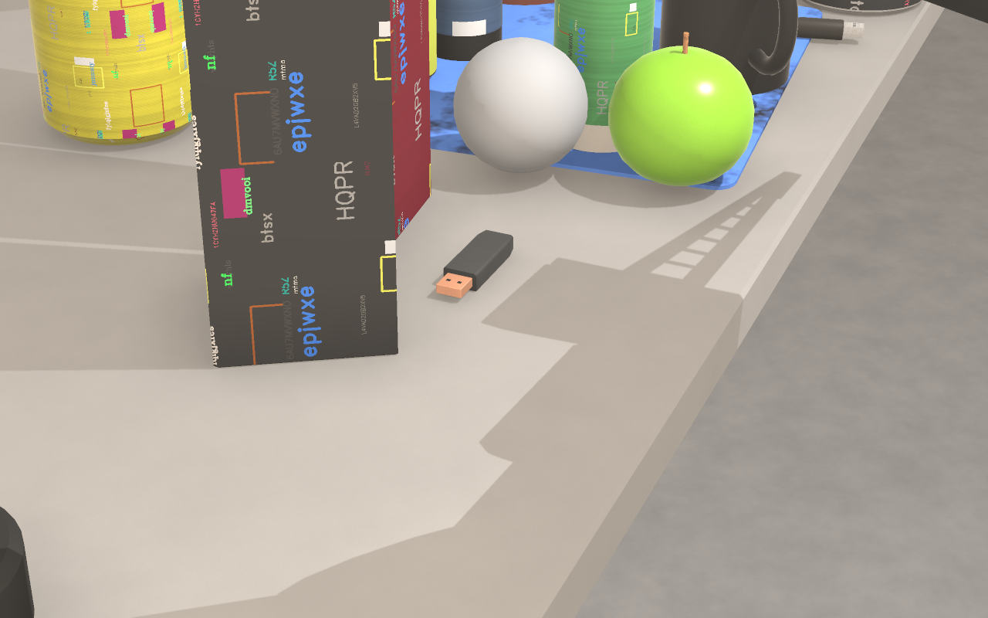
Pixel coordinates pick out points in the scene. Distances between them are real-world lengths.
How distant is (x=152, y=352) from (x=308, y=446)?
99 millimetres

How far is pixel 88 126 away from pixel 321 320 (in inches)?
9.77

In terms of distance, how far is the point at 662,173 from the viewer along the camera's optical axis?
0.827m

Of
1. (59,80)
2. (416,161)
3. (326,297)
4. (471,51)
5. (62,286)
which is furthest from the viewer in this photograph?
(471,51)

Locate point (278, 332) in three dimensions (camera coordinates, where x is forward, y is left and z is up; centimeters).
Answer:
(69.7, 8.7, -1.0)

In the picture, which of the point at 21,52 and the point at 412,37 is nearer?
the point at 412,37

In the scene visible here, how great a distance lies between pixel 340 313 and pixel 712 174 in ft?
0.736

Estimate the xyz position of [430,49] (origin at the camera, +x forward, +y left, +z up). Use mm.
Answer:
(957, 35, 144)

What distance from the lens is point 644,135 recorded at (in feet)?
2.682

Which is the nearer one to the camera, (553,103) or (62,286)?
(62,286)

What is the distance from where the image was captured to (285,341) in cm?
69.9

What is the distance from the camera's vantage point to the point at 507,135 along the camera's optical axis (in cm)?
82.6

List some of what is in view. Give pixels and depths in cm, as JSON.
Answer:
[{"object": "plug", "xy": [828, 28], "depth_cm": 102.5}, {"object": "USB stick", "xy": [475, 263], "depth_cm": 76.2}]

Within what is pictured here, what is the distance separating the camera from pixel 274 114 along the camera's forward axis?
2.137 feet

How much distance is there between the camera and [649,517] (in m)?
1.860

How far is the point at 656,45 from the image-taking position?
1021 millimetres

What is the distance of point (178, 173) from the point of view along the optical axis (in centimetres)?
86.5

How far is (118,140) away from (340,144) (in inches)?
10.25
